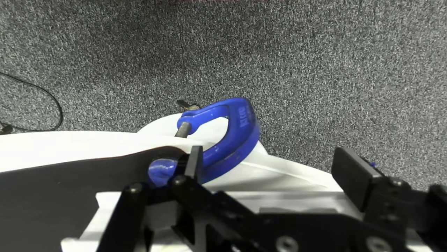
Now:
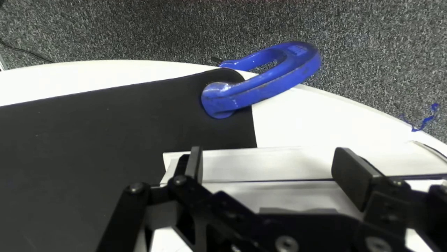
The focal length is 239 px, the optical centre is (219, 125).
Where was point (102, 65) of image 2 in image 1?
[53, 138]
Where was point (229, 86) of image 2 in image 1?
[174, 164]
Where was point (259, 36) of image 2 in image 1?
[238, 56]
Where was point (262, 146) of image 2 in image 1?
hidden
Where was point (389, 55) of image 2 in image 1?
[363, 74]
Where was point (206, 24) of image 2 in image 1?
[186, 46]
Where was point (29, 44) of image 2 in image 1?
[7, 67]
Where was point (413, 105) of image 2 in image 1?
[388, 120]
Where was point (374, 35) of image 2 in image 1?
[349, 54]
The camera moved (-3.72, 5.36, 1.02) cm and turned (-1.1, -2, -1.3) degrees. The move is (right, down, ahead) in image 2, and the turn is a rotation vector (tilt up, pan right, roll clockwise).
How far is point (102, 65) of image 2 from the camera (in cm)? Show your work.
In image 1: (53, 138)
Lens distortion: small
With the camera's turn undone = (53, 138) rotated by (1.1, 2, 1.3) degrees = (65, 130)
Shift in y = 130 − 65 = 65 px
Pixels from centre = 130 − 125 = 5 px
Depth = (focal length × move down − pixels from centre × move ahead) / shift = (239 × 5.36 − 5 × 1.02) / 65 = (1281.04 − 5.1) / 65 = 1275.94 / 65 = 19.6 cm
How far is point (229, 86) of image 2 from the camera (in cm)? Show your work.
In image 1: (174, 164)
Lens distortion: small
With the camera's turn undone = (174, 164) rotated by (1.1, 2, 1.3) degrees = (182, 158)
Shift in y = 158 − 86 = 72 px
Pixels from centre = 158 − 125 = 33 px
Depth = (focal length × move down − pixels from centre × move ahead) / shift = (239 × 5.36 − 33 × 1.02) / 72 = (1281.04 − 33.66) / 72 = 1247.38 / 72 = 17.3 cm
